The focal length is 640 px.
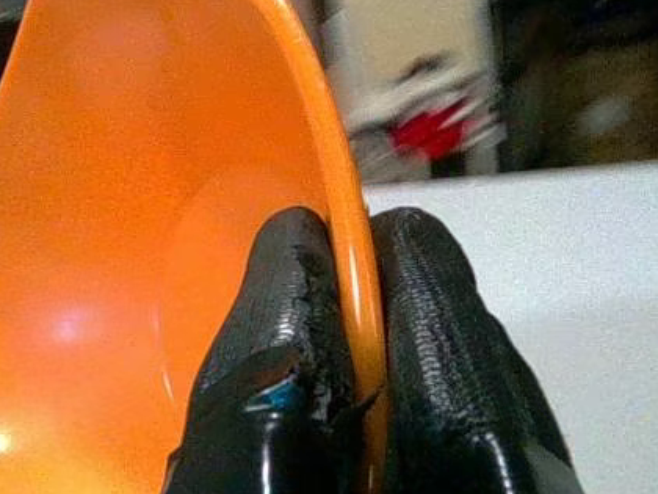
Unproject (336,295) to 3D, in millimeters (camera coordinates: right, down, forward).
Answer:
(1, 5, 73)

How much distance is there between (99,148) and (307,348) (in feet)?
0.41

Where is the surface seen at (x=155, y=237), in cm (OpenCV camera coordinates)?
(-4.9, -0.3, 17.8)

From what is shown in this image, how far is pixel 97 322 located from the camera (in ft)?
0.62

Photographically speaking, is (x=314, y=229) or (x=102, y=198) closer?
(x=314, y=229)

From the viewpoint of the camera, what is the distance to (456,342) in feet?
0.21

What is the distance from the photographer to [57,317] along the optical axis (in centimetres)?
19.0

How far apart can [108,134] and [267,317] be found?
114 mm

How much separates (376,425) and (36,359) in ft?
0.51

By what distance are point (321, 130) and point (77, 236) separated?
126mm

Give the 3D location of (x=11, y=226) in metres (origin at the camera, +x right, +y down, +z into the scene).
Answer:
(-0.093, -0.006, 0.181)

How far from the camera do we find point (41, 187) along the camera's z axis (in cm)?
17.5

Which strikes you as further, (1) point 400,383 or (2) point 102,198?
(2) point 102,198

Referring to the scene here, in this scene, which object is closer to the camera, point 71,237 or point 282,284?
point 282,284

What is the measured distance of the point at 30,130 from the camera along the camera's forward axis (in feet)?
0.54

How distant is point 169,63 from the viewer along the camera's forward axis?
0.14 meters

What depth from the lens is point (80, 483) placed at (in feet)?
0.60

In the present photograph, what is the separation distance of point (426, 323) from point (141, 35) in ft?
0.33

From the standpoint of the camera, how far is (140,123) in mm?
157

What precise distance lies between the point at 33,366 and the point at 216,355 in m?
0.15

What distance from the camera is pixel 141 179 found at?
16.9 centimetres
